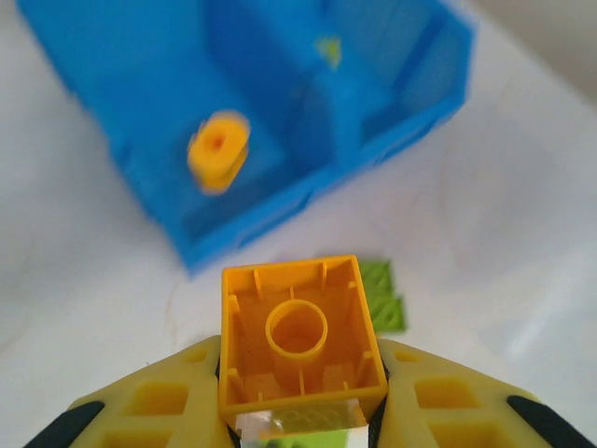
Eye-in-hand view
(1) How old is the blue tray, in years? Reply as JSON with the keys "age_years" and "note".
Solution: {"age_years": null, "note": "can't tell from the photo"}
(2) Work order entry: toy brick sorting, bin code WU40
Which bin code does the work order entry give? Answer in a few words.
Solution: WU40
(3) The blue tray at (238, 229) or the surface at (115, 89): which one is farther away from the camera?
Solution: surface at (115, 89)
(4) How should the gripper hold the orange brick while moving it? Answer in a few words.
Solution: Firmly by its sides, kept level
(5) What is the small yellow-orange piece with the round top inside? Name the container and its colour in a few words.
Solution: A blue tray
